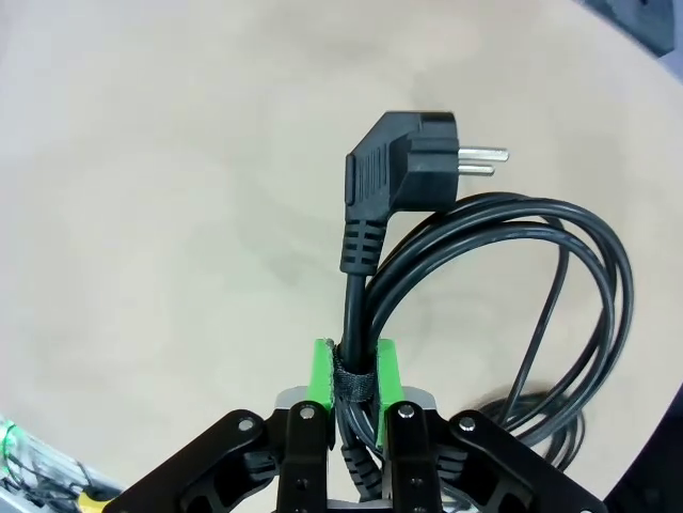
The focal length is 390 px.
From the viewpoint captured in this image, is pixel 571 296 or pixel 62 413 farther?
pixel 62 413

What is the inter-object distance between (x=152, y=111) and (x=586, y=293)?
373 millimetres

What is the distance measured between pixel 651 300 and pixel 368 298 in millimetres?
321

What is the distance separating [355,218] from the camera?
4.89 inches

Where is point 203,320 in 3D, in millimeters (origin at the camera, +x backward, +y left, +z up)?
(-287, 109, -43)

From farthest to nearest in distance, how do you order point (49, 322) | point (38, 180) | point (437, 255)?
point (49, 322), point (38, 180), point (437, 255)

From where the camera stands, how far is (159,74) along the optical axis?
0.779 ft

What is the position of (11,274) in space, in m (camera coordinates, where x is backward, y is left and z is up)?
(-0.276, 0.321, -0.009)

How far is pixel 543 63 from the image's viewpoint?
0.23m

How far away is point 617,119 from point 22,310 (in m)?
0.56

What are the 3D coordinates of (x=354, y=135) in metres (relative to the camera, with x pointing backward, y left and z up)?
(-0.252, -0.008, 0.087)

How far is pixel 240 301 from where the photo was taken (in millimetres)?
283

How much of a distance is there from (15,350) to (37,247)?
0.436 ft

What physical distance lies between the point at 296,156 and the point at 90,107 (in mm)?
175

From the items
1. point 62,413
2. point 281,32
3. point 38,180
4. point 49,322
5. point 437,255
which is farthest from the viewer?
point 62,413

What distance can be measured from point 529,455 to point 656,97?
33.3cm

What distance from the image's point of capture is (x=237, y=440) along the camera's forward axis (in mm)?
98

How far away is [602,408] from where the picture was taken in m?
0.32

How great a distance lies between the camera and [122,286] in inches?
11.00

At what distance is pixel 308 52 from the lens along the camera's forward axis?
237mm

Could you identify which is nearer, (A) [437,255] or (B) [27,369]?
(A) [437,255]

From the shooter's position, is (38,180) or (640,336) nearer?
(38,180)

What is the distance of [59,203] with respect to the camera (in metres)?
0.26
